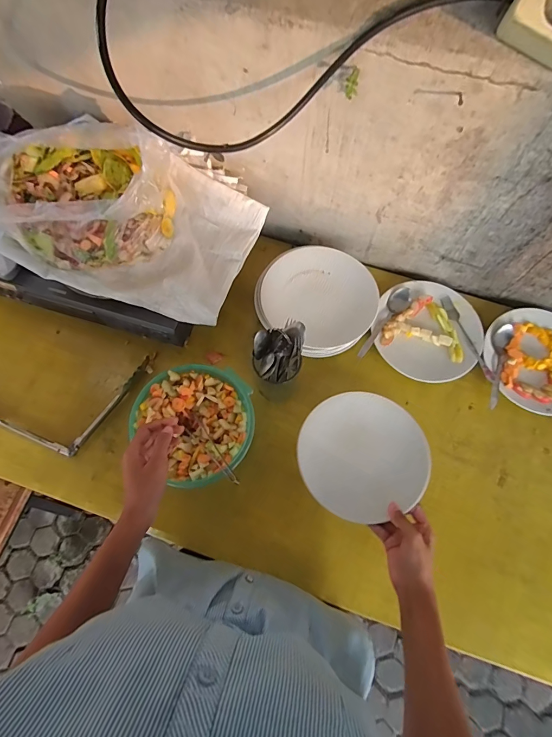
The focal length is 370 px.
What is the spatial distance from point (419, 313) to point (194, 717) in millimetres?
673

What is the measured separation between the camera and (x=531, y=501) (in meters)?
0.618

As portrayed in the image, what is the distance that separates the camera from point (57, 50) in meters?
0.540

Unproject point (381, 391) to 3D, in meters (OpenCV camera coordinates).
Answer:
(0.191, 0.042, 0.675)

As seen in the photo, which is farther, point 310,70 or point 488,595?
point 488,595

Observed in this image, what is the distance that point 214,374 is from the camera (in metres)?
0.630

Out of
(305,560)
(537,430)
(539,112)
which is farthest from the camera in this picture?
(537,430)

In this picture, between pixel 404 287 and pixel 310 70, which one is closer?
pixel 310 70

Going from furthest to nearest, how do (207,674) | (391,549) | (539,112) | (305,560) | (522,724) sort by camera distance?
(522,724)
(305,560)
(391,549)
(539,112)
(207,674)

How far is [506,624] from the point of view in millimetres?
547

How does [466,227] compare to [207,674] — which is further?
[466,227]

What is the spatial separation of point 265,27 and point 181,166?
236 millimetres

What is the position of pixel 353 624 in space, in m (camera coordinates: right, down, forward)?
(0.103, 0.341, 0.497)

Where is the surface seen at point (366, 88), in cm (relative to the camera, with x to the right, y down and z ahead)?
(11.0, -34.2, 45.5)

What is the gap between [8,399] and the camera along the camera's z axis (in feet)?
2.200

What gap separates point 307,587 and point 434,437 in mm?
326

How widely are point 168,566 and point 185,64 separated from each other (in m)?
0.665

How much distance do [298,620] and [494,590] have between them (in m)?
0.336

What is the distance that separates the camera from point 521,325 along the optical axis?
0.702 m

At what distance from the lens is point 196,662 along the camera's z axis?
255mm

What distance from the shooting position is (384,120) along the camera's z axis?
0.483 metres

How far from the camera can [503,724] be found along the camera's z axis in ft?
3.843

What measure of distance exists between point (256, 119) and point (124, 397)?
0.491m
